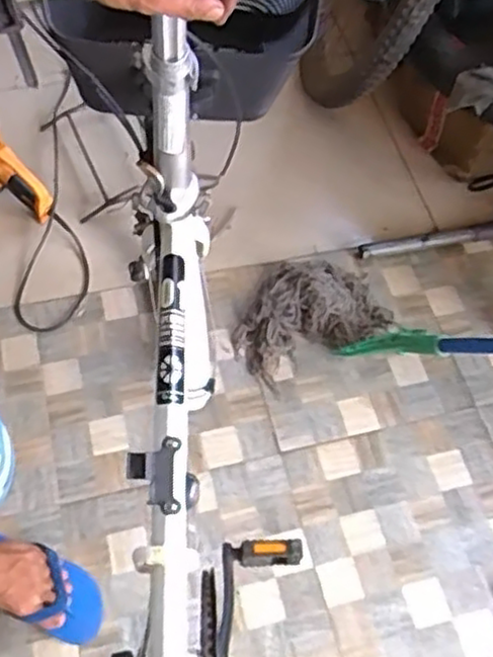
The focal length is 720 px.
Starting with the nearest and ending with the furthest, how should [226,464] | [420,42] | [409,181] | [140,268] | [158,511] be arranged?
[158,511] → [140,268] → [226,464] → [420,42] → [409,181]

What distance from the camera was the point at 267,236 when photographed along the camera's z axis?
1540 millimetres

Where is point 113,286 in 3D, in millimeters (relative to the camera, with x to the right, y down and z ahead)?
(-266, -85, 1430)

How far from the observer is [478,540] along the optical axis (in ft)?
4.252

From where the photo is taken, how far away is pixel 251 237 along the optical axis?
1.535m

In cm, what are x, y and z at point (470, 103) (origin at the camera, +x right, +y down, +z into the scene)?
(43.3, -43.8, 138.0)

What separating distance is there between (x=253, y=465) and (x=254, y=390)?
0.139 meters

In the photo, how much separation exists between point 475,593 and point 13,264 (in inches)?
40.88

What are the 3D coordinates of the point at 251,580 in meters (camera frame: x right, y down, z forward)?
(0.006, 0.405, 1.218)

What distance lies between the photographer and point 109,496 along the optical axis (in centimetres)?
127.1

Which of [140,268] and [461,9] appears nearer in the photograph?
[140,268]

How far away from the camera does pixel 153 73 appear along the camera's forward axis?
604mm

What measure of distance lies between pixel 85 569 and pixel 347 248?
0.803 m

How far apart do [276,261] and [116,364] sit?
0.391m

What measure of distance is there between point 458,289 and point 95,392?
2.506ft

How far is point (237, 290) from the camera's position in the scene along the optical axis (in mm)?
1462

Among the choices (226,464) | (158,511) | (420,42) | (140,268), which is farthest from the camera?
(420,42)

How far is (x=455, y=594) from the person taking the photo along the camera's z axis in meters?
1.253

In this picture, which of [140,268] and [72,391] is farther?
[72,391]

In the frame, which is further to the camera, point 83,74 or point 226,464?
point 226,464

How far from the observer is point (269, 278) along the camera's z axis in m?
1.454

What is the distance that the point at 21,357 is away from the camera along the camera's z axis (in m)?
1.361

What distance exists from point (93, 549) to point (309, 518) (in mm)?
366
